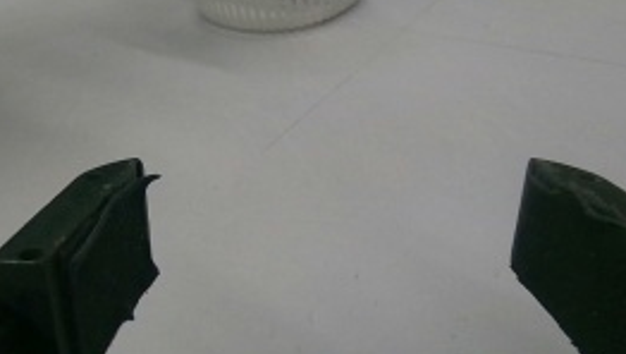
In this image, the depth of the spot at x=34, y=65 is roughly 0.345 meters.
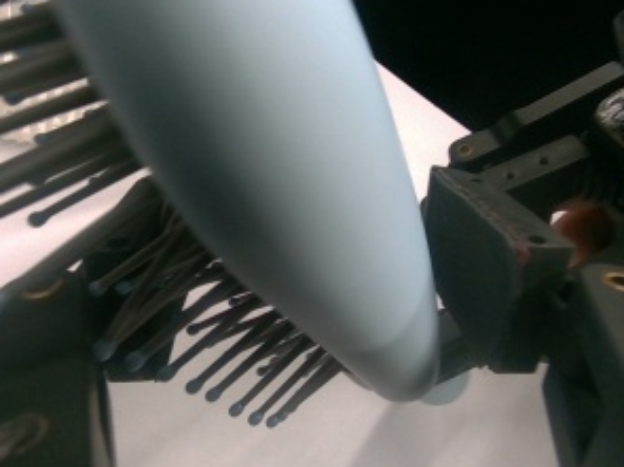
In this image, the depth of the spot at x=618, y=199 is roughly 0.133 meters.
